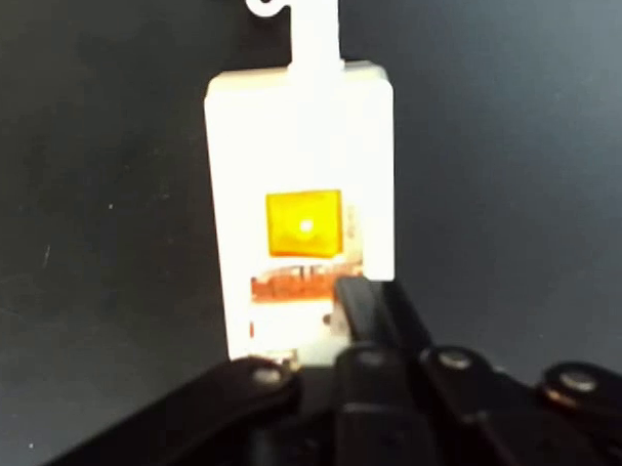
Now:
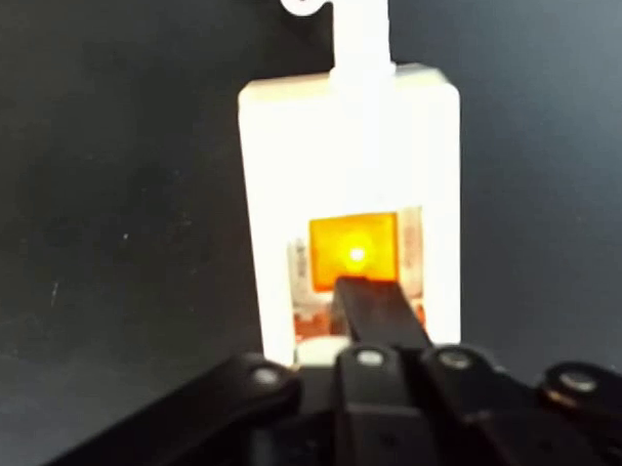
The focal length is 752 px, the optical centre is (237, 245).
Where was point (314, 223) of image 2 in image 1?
[269, 197]
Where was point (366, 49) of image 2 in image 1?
[318, 48]
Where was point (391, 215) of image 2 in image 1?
[336, 192]
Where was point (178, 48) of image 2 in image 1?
[159, 41]
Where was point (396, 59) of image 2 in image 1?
[345, 57]
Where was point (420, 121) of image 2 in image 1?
[363, 112]
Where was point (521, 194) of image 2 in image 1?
[459, 178]
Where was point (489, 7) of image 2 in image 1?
[431, 13]
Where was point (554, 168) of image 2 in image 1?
[489, 157]
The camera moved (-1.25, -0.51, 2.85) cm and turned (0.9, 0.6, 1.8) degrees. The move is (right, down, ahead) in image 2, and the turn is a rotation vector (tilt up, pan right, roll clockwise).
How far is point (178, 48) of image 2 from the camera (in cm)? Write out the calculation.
Same point in image 1: (159, 41)
Lens distortion: small
Corrected for the turn = (159, 41) rotated by (-0.9, -0.6, -1.8) degrees = (145, 56)
Shift in x = 145 - 178 = -33 px
Pixels from centre = 145 - 237 = -92 px
Depth = (focal length * move right - pixels from centre * move ahead) / shift = (752 * (-1.25) - (-92) * 2.85) / (-33) = (-940 - (-262.2)) / (-33) = -677.8 / (-33) = 20.5 cm
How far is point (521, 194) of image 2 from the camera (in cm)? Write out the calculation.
Same point in image 1: (459, 178)
Lens distortion: small
Corrected for the turn = (459, 178) rotated by (-0.9, -0.6, -1.8) degrees = (448, 183)
Shift in x = 448 - 521 = -73 px
Pixels from centre = 448 - 237 = 211 px
Depth = (focal length * move right - pixels from centre * move ahead) / shift = (752 * (-1.25) - 211 * 2.85) / (-73) = (-940 - 601.35) / (-73) = -1541.35 / (-73) = 21.1 cm
